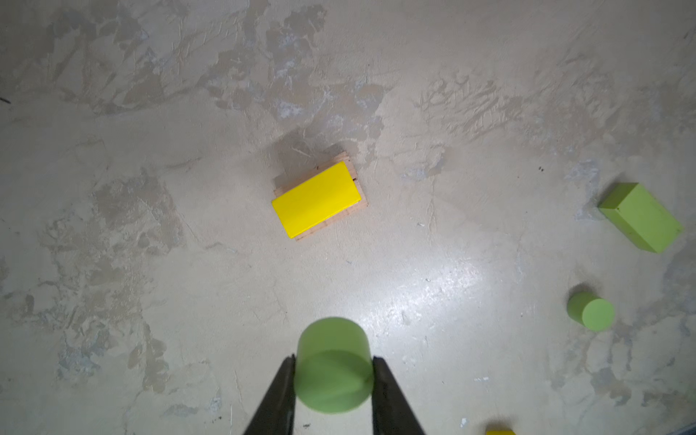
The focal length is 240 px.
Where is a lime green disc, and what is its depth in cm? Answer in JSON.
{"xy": [334, 379], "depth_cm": 8.6}
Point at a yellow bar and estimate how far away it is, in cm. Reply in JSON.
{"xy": [327, 194], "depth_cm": 17.8}
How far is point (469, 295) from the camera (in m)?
0.245
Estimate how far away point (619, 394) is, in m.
0.254
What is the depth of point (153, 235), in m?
0.244
